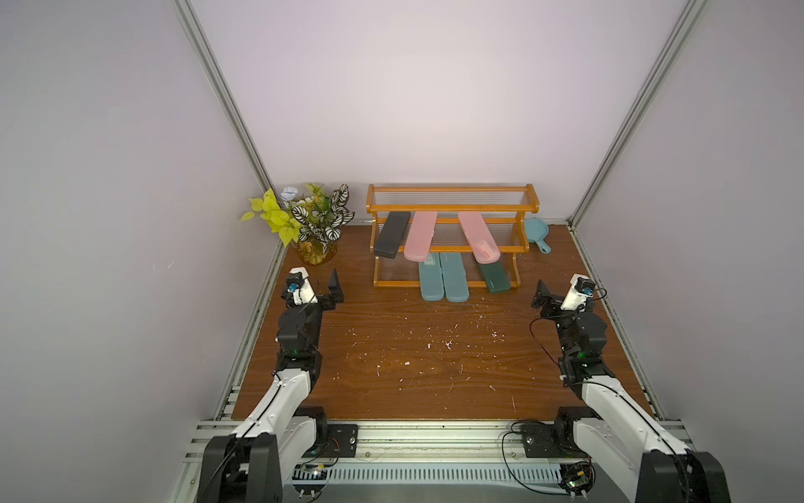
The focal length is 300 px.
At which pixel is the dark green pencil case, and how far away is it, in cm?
(497, 281), 100.6 cm
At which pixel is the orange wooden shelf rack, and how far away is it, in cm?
(476, 234), 96.0 cm
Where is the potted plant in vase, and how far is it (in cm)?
(310, 223), 87.9 cm
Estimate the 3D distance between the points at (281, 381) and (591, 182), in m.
1.154
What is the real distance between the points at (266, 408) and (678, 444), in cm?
62.9
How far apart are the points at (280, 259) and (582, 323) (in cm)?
101.0
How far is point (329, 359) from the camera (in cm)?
88.6
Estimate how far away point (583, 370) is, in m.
0.619
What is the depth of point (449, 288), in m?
0.989
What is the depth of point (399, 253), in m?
0.930
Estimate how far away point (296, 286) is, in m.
0.667
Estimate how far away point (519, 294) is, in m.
1.016
